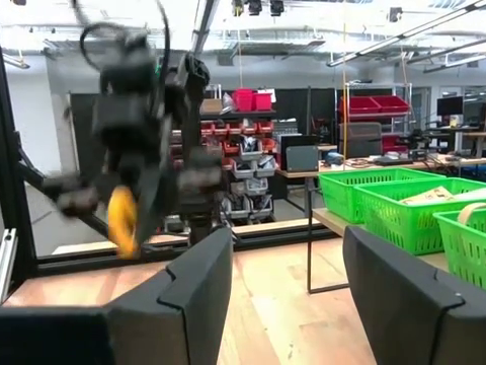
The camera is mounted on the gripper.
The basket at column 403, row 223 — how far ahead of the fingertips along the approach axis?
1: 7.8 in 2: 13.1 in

1: 7.8 in

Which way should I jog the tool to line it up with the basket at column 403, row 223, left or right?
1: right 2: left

1: right

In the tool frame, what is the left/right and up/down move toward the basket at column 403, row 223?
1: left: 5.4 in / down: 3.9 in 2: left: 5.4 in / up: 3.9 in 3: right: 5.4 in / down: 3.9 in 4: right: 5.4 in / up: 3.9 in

3: right: 5.4 in / down: 3.9 in

